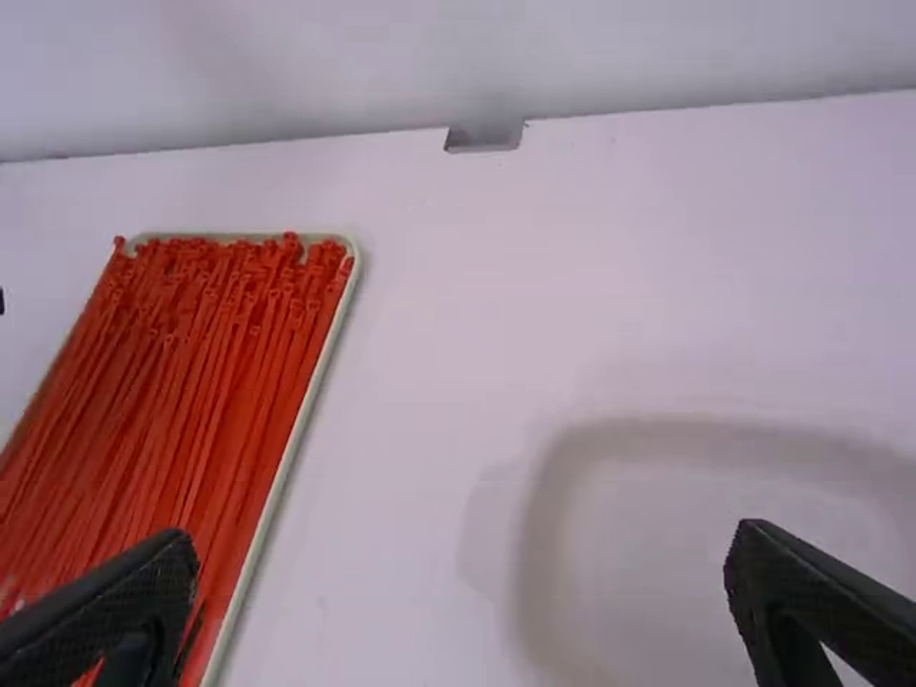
1. Please report the left/right offset of the dish @ column 673, row 544 from the gripper. Use meters. Round it.
right by 0.11 meters
2. How far must the jaws travel forward to reach the level of the dish @ column 673, row 544 in meters? Round it.
about 0.14 meters
